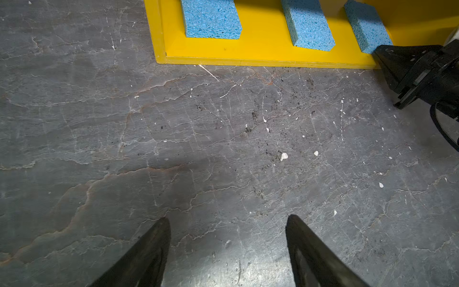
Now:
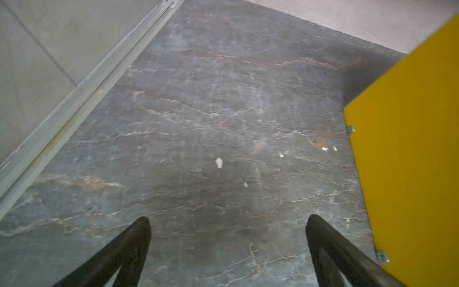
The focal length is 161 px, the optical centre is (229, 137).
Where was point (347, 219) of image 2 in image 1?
[132, 22]
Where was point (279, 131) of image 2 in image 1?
out of view
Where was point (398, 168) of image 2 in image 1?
out of view
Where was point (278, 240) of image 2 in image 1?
[62, 35]
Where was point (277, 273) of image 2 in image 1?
[59, 51]
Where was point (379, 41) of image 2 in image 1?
out of view
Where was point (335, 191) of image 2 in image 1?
[125, 7]
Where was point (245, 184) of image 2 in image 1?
[29, 3]
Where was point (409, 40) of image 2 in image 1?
out of view
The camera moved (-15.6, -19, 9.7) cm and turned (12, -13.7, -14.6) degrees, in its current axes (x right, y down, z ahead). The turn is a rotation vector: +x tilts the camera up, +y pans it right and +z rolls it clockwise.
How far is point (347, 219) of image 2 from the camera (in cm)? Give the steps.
Same point in image 1: (132, 22)
Lens distortion: small, but non-square pixels can throw off triangulation
Estimated depth ≈ 16.0 cm
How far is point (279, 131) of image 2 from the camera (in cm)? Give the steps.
Same point in image 1: out of view, so can't triangulate
Estimated depth ≈ 19.6 cm
